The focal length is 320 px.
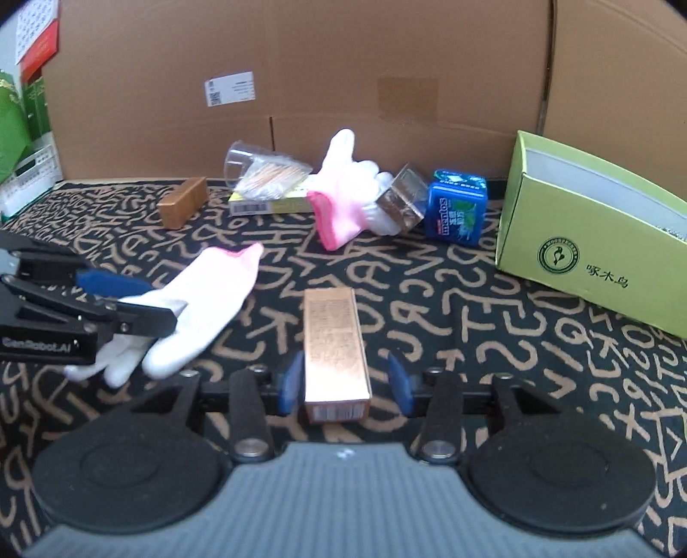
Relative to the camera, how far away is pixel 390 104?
1.087ft

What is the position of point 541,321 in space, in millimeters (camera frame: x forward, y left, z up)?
(204, -146, -33)

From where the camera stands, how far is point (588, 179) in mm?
275

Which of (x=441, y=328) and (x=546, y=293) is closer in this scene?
(x=441, y=328)

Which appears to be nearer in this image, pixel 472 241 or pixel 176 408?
pixel 176 408

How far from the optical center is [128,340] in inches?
6.27

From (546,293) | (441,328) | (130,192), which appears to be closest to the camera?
(441,328)

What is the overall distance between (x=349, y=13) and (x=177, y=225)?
30.9 cm

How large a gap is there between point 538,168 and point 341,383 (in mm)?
331

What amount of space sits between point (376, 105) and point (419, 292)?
0.238 m

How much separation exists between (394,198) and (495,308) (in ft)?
0.389

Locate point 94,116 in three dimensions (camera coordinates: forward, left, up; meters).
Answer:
(0.420, 0.490, 0.317)

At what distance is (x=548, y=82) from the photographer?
0.845 feet

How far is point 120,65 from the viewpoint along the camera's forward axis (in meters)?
0.348

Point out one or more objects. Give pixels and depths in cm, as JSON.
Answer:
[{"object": "cardboard wall", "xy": [343, 85], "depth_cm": 32.9}, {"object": "yellow box", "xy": [275, 204], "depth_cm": 32.9}, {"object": "copper box", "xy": [335, 342], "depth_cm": 14.1}, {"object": "blue mint tin", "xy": [457, 205], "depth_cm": 26.4}, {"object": "shiny packet", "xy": [401, 201], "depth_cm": 25.3}, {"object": "green open box", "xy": [592, 253], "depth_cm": 19.2}]

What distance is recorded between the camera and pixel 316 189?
25.2 cm

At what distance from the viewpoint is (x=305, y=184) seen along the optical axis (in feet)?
1.143

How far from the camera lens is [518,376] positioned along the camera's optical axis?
0.169m
